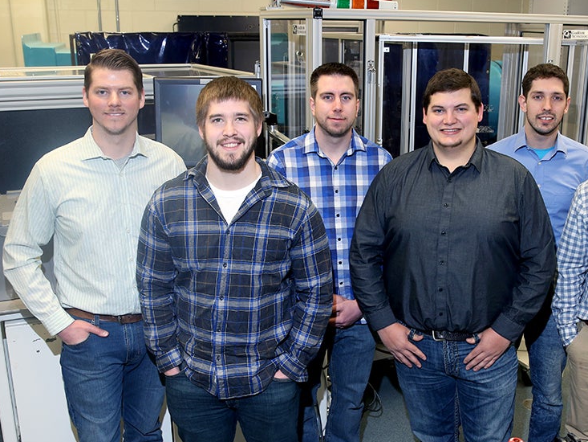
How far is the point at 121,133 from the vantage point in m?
1.82

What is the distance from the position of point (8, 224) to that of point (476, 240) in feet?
4.59

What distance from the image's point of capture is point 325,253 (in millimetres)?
1689

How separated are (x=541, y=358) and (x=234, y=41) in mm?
3350

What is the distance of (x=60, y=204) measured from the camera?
1.82 metres

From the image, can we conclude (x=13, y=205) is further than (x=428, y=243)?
Yes

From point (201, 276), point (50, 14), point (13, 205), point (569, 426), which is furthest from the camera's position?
point (50, 14)

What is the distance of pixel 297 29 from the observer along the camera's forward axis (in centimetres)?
296

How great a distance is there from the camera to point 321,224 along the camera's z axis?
169cm

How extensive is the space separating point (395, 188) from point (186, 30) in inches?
164

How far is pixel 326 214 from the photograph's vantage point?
2077 millimetres

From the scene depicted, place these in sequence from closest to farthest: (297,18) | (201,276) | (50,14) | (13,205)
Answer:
(201,276)
(13,205)
(297,18)
(50,14)

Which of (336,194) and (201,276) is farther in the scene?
(336,194)

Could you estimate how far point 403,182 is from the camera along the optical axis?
71.7 inches

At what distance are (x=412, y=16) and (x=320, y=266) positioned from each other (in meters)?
1.39

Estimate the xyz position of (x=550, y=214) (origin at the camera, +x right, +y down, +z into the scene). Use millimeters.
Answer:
(836, -20, 2171)

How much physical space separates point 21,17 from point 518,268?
16.7 ft

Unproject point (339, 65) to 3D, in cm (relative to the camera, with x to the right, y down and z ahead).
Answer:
(14, -47, 210)

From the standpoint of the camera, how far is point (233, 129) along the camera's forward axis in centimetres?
159

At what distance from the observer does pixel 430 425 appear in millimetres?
1921

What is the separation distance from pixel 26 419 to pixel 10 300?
15.2 inches

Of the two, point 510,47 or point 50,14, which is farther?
point 50,14

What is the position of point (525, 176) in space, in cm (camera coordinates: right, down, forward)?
(60, -12, 174)
